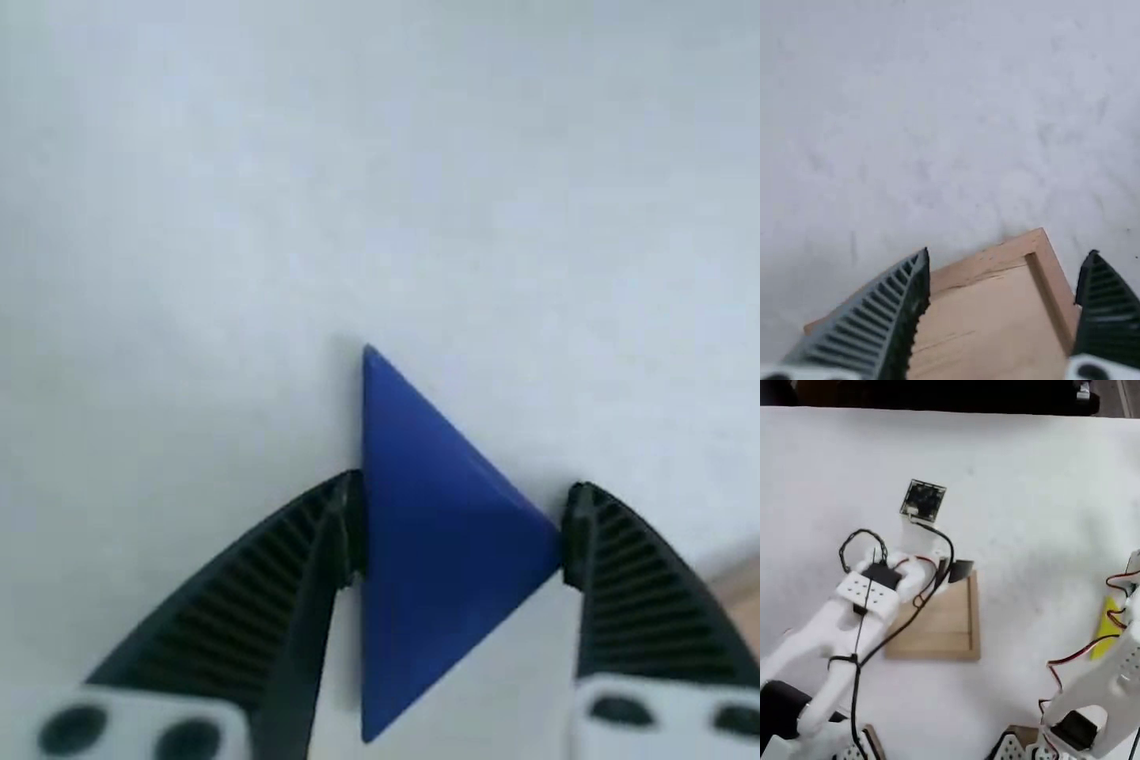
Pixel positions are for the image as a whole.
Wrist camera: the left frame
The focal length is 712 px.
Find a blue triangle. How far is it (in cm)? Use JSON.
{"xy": [432, 523], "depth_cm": 12.3}
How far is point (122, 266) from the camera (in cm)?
12.5
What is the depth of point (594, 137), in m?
0.13
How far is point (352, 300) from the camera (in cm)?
12.8
